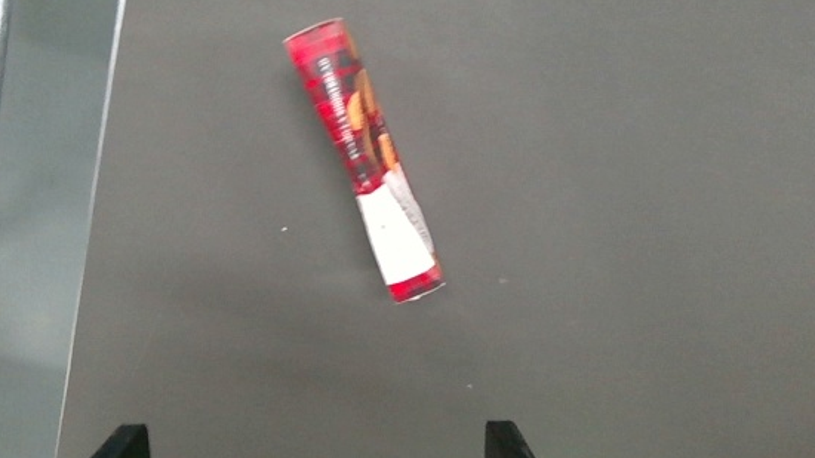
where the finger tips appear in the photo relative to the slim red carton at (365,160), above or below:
Below
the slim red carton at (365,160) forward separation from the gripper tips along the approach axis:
10.5 inches
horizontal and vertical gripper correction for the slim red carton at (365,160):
Right: 0.8 inches, up: 2.7 inches
